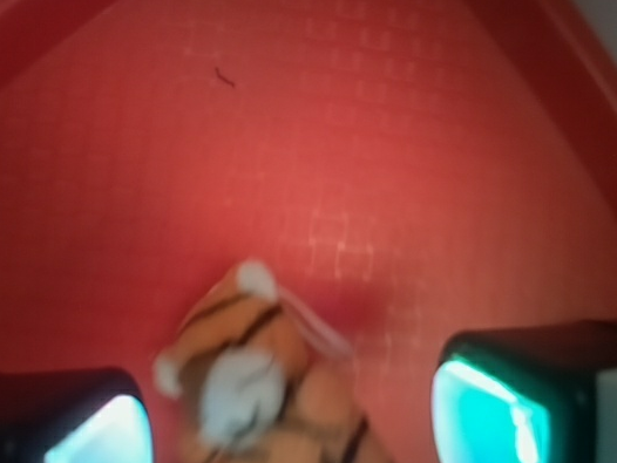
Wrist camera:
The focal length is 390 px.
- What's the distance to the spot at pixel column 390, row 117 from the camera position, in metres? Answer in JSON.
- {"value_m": 0.111}
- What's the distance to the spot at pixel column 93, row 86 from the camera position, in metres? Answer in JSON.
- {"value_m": 0.101}
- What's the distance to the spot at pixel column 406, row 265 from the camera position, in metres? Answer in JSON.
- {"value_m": 0.110}
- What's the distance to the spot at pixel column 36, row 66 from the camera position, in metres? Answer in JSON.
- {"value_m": 0.100}
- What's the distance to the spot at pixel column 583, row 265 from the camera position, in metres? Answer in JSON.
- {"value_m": 0.117}
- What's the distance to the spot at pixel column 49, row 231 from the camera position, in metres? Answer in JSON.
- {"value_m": 0.098}
